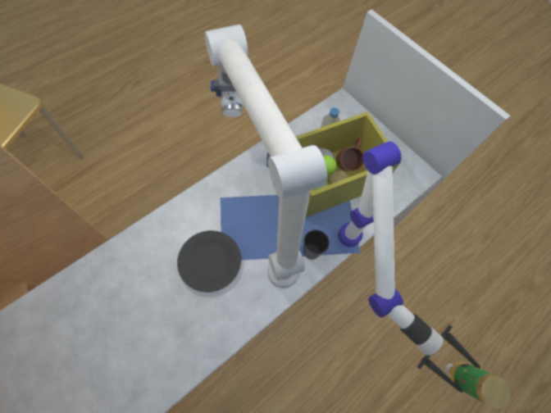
Report the depth value at the plate located at x=209, y=261. Report lengths in mm. Roughly is fine. Number only.
1058
how far away is the surface at x=368, y=253 from the camera in this shot
Report lengths in mm. Roughly is fine. Number only.
1821
From where the camera is, is the mug located at x=350, y=157 the more distant one compared to the bottle located at x=480, y=384? Reply YES or NO.
YES
please estimate depth for the cup located at x=315, y=243
Report lengths in mm. Roughly is fine. Number only.
1095
how far away is the surface at x=282, y=270 from the camera in this shot
Report lengths in mm. Roughly is fine. Number only.
923
